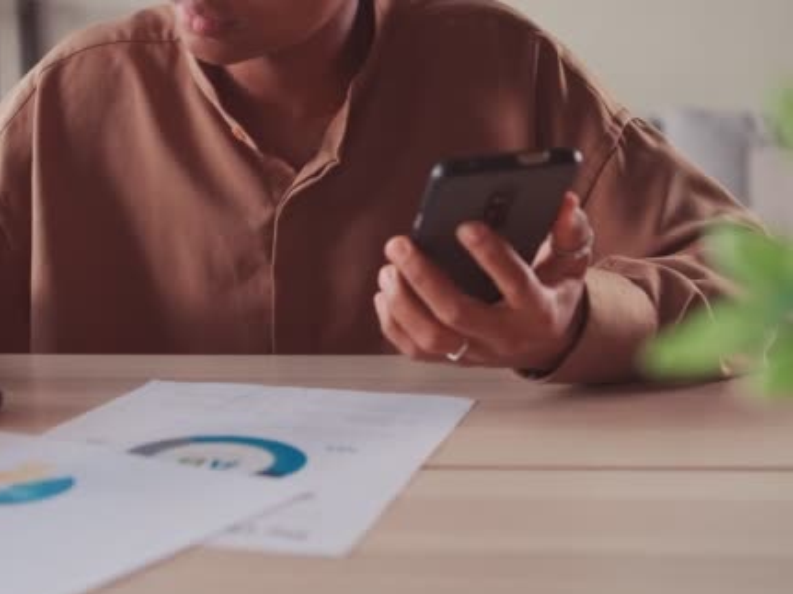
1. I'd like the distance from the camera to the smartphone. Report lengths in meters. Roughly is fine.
It's about 1.0 meters away.
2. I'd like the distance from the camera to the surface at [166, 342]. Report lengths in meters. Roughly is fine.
It's about 1.5 meters away.
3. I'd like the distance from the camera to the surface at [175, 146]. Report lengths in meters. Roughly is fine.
It's about 1.5 meters away.
